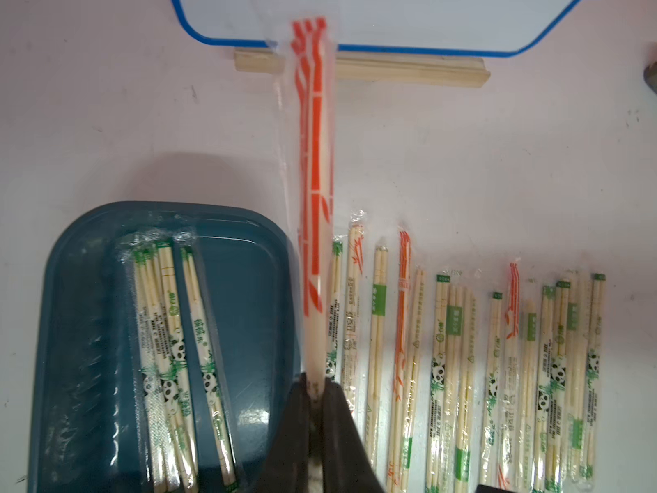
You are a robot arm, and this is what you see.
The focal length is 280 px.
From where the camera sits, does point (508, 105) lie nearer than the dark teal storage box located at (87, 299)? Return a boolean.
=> false
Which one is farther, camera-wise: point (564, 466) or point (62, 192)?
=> point (564, 466)
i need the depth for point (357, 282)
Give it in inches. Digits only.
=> 10.2
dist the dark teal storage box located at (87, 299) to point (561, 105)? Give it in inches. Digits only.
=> 19.0
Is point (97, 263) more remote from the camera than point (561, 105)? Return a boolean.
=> false
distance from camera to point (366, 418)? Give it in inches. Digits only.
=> 10.2
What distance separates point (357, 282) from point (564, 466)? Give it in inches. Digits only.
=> 11.0
